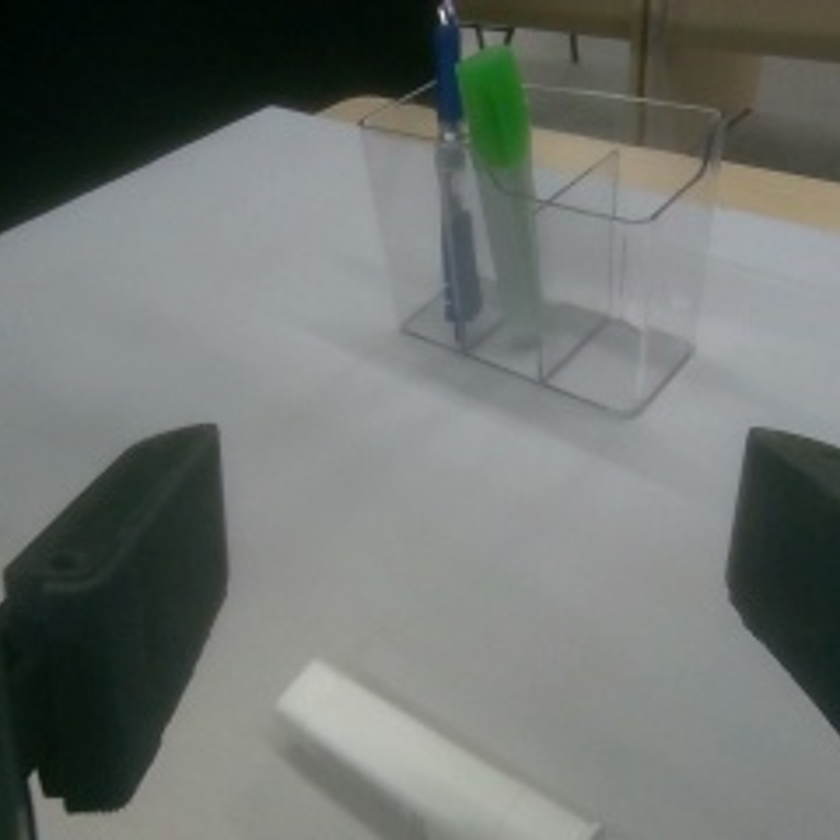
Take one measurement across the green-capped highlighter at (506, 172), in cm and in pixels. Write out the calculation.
Actual size: about 11.0 cm
Edges: (484, 49), (538, 341)
Apparent size = sqrt((538 - 484)^2 + (341 - 49)^2) = 297 px
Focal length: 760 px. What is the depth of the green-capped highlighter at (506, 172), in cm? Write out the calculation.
Depth = focal length * actual size / apparent size = 760 * 11.0 / 297 = 28.1 cm
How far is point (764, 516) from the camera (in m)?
0.092
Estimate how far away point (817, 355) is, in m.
0.315
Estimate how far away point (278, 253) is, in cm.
44.4
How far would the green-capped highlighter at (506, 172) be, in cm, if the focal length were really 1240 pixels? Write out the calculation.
Depth = focal length * actual size / apparent size = 1240 * 11.0 / 297 = 45.9 cm
